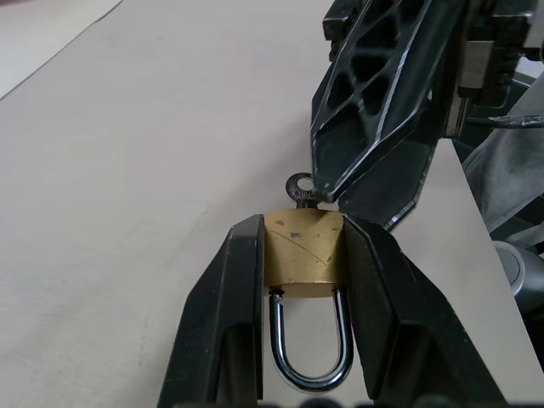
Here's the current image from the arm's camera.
[request] Distance from the key at column 299, row 188 to the spot at pixel column 182, row 346? Roughly is fine.
[reply] 5cm
[request] The key at column 299, row 188 is how far from the camera? Roughly is fine.
[reply] 9cm
[request] What depth does the camera see the spot at pixel column 212, row 214 at? Roughly is fine.
[reply] 22cm
[request] Tell me the distance from the camera to the spot at pixel column 337, row 14. Roughly is fine.
[reply] 11cm
[request] What's the distance between the spot at pixel column 363, row 258 and the spot at pixel column 212, row 214? Roughly is fine.
[reply] 15cm
[request] Seen from the camera, which is farther off, the spot at pixel column 339, row 223 or the spot at pixel column 116, row 328?
[reply] the spot at pixel column 116, row 328
[request] Depth estimate for the spot at pixel column 170, row 218, please. Roughly is fine.
[reply] 21cm
[request] Find the depth of the spot at pixel column 363, row 258. Roughly is fine.
[reply] 8cm
